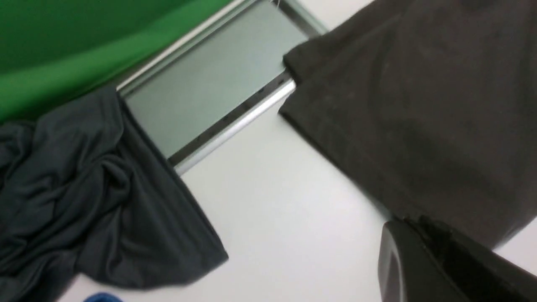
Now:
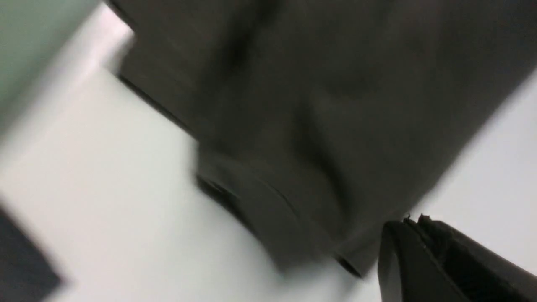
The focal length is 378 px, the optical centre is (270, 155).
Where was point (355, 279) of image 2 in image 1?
hidden
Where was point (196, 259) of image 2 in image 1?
[332, 256]
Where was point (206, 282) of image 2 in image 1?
[339, 275]
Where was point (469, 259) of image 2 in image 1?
on the gripper
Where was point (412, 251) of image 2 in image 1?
on the gripper
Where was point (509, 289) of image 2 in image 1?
on the gripper
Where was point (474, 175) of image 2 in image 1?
out of view
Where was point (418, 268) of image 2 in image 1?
on the gripper
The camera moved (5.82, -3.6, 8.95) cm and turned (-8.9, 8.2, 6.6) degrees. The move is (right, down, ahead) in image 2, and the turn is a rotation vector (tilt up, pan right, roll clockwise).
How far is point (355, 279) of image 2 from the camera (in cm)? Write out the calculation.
Match in image 1: hidden, so can't triangulate
Depth by eye: about 23.7 cm
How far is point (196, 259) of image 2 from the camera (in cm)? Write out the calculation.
Match in image 1: (332, 256)
Lens distortion: small
With the camera's turn undone = (332, 256) rotated by (8.9, -8.2, -6.6) degrees = (284, 190)
Parallax in x = 284 - 196 = 88 px
Pixels from centre = 284 - 270 = 14 px
Depth = (focal length * move right - pixels from centre * move ahead) / parallax = (378 * 5.82 - 14 * 8.95) / 88 = (2199.96 - 125.3) / 88 = 2074.66 / 88 = 23.6 cm
